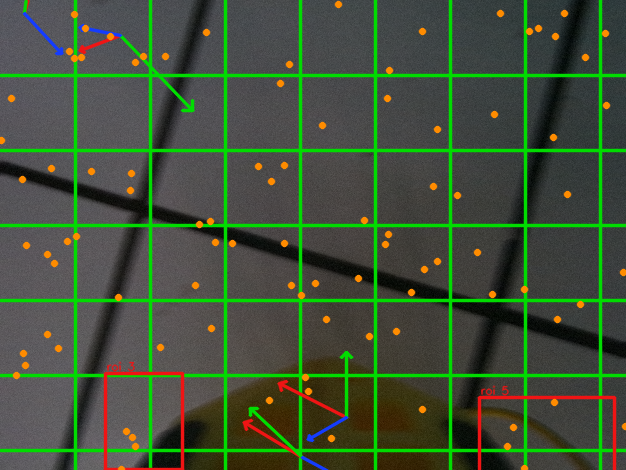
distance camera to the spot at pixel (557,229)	9.7 cm
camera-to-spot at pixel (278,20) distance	10.8 cm
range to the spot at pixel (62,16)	11.5 cm
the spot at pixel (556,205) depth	9.7 cm
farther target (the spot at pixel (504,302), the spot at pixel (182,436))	the spot at pixel (504,302)
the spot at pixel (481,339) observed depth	9.8 cm
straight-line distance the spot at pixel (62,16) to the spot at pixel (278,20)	6.7 cm
